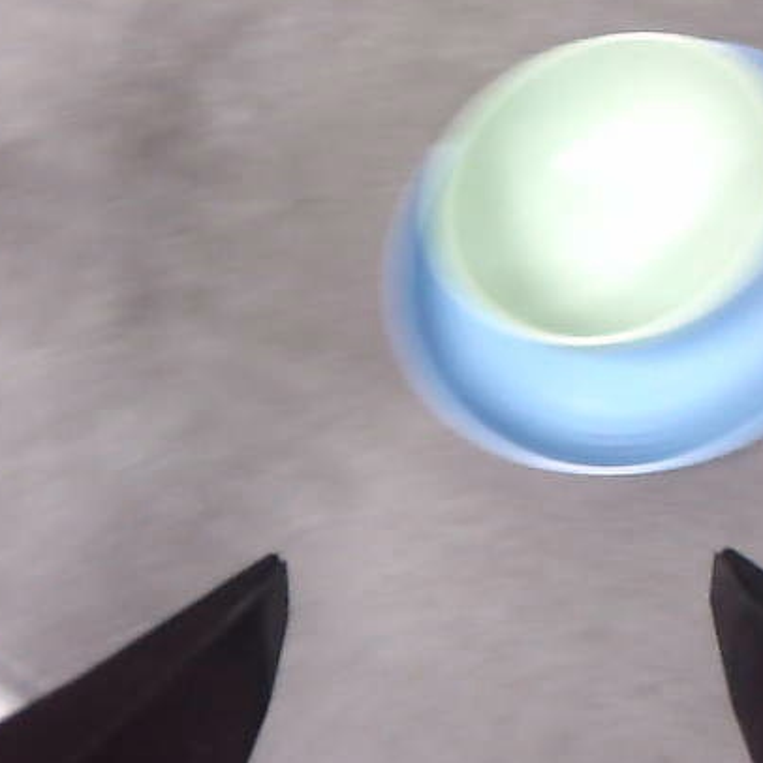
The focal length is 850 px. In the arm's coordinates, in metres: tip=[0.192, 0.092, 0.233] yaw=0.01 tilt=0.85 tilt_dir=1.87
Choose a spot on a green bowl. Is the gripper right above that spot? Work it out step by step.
Green bowl: at (626, 173)
Spot straight below the gripper: (677, 694)
Gap right in the image ≈ -0.003 m
Gap up in the image ≈ 0.223 m
Image right, in the arm's axes = (cos(yaw), sin(yaw)) = (cos(0.01), sin(0.01)) = (1.000, 0.010)
Image up, in the arm's axes = (-sin(yaw), cos(yaw)) = (-0.010, 1.000)
Move = gap right * image right + gap up * image up = -0.003 * (1.000, 0.010) + 0.223 * (-0.010, 1.000) = (-0.005, 0.223) m
Target = tip + move = (0.192, 0.092) + (-0.005, 0.223) = (0.187, 0.315) m
Distance to move = sqrt((-0.005)^2 + 0.223^2) = 0.223 m
Lined up (within 0.02 m)? 0.223 >= 0.02, so no
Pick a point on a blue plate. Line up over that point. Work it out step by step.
Blue plate: at (685, 397)
Spot straight below the gripper: (677, 694)
Gap right in the image ≈ 0.013 m
Gap up in the image ≈ 0.112 m
Image right, in the arm's axes = (cos(yaw), sin(yaw)) = (cos(0.01), sin(0.01)) = (1.000, 0.010)
Image up, in the arm's axes = (-sin(yaw), cos(yaw)) = (-0.010, 1.000)
Move = gap right * image right + gap up * image up = 0.013 * (1.000, 0.010) + 0.112 * (-0.010, 1.000) = (0.012, 0.112) m
Target = tip + move = (0.192, 0.092) + (0.012, 0.112) = (0.204, 0.204) m
Distance to move = sqrt(0.012^2 + 0.112^2) = 0.113 m
Lined up to begin with (within 0.02 m)? 0.113 >= 0.02, so no
